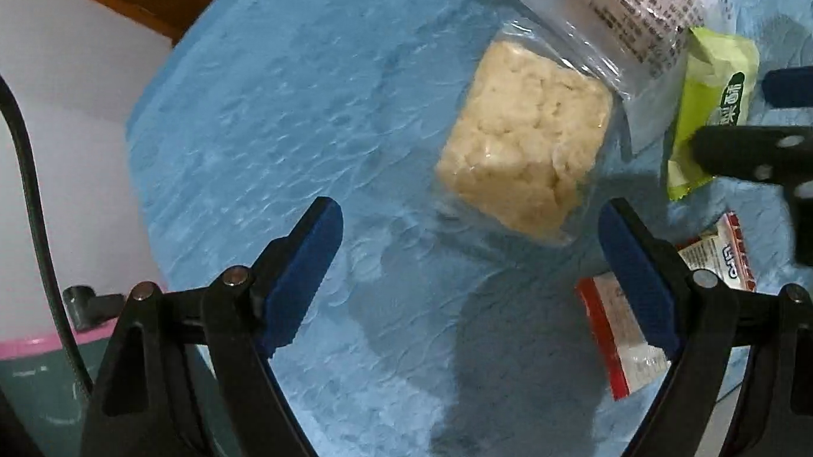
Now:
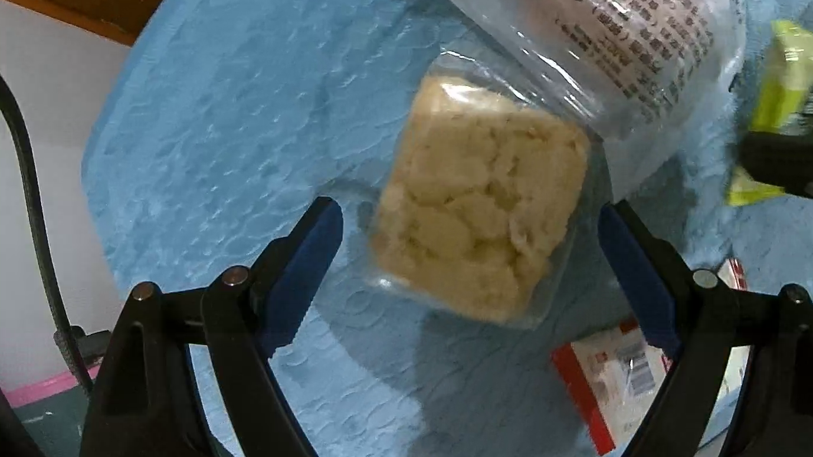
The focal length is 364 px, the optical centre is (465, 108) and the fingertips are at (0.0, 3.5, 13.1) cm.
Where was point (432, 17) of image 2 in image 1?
[490, 6]
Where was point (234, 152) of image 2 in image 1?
[306, 106]
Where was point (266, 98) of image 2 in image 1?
[343, 61]
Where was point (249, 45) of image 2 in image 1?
[328, 17]
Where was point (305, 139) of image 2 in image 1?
[378, 94]
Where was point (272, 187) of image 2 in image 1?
[341, 135]
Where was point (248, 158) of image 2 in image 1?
[320, 111]
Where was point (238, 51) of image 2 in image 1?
[316, 21]
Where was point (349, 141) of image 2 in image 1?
[418, 96]
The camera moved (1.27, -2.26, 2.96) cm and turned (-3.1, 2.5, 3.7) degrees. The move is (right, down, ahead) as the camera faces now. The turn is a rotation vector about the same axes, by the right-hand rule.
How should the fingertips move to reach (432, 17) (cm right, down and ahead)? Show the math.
Match in image 1: (490, 6)
Lens distortion: small
Without the rotation = (490, 6) rotated by (3.1, -2.5, -3.7) degrees = (467, -16)
Shift in x = 467 - 432 = 35 px
Pixels from centre = 467 - 465 = 2 px
Depth = (focal length × move right - pixels from centre × move ahead) / shift = (364 × 1.27 - 2 × 2.96) / 35 = (462.28 - 5.92) / 35 = 456.36 / 35 = 13.0 cm
Right of the camera = (x - centre x) × depth / focal length = (432 - 465) × 13.0 / 364 = -1.2 cm
Down from the camera = (y - centre y) × depth / focal length = (17 - 108) × 13.0 / 364 = -3.2 cm
From the fingertips = (right, down, depth) - fingertips = (-1.2, -3.2, 13.0) - (0.0, 3.5, 13.1) = (-1.2, -6.7, -0.1) cm
Is that point where the fingertips would close? no
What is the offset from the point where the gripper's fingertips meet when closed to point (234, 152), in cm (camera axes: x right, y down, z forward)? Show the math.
Match in image 1: (306, 106)
Lens distortion: too large to triangulate
Depth by eye ≈ 12.6 cm
Right of the camera ≈ -9.4 cm
Down from the camera ≈ 1.8 cm
From the fingertips = (right, down, depth) - fingertips = (-9.4, 1.8, 12.6) - (0.0, 3.5, 13.1) = (-9.4, -1.7, -0.5) cm
Is that point where the fingertips would close? no
